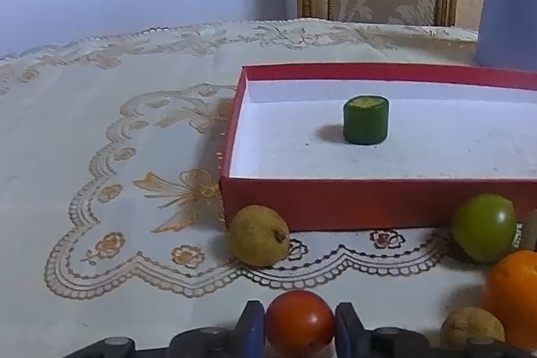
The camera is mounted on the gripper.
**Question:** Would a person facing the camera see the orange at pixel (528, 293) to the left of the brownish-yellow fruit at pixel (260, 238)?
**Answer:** yes

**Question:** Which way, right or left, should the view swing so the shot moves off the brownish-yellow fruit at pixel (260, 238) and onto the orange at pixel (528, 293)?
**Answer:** right

